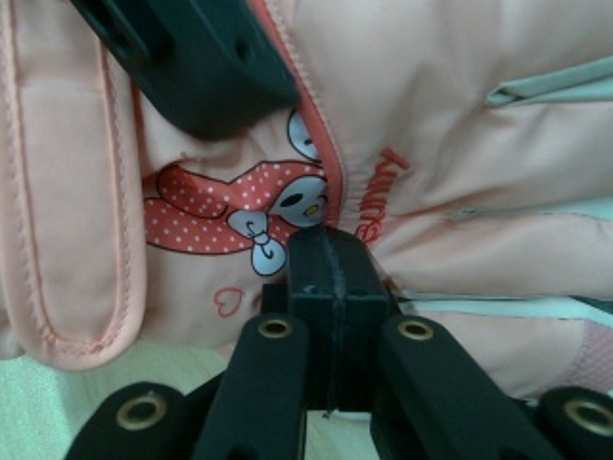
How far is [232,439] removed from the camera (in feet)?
0.16

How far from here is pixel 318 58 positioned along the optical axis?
0.234 ft

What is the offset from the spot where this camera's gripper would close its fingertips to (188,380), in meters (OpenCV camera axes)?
(-0.037, 0.039, 0.010)

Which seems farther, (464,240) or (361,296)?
(464,240)

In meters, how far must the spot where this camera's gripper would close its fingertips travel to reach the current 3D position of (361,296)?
0.04

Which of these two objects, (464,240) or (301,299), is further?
(464,240)

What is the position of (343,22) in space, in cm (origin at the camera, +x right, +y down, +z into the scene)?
(0.6, -3.5, 7.0)

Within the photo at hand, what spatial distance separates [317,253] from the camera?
8.5cm

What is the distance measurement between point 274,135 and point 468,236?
0.05 metres

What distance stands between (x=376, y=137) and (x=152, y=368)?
0.10 metres

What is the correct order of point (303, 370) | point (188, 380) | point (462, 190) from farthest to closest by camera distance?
point (188, 380) → point (462, 190) → point (303, 370)

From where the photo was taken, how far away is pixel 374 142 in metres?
0.08

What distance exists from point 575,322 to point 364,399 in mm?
51

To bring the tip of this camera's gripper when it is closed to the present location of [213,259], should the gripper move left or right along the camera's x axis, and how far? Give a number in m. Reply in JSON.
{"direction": "left", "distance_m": 0.020}

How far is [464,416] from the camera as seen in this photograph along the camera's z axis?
50 mm

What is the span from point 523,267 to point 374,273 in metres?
0.04

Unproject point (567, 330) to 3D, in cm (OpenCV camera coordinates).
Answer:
(5.6, 2.2, 9.4)

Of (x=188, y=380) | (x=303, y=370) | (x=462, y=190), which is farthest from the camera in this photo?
(x=188, y=380)

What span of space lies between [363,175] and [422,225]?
0.78 inches

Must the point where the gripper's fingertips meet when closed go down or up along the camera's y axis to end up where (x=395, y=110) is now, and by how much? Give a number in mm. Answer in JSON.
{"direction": "up", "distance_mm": 28}

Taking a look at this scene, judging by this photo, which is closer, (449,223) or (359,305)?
(359,305)

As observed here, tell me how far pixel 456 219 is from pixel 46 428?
0.434ft

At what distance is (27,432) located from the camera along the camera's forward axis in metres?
0.12

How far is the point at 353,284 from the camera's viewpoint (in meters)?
0.07

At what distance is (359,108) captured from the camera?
76 millimetres

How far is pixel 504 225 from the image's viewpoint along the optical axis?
0.09 m

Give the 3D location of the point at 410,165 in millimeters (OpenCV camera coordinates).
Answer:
(21, -13, 87)
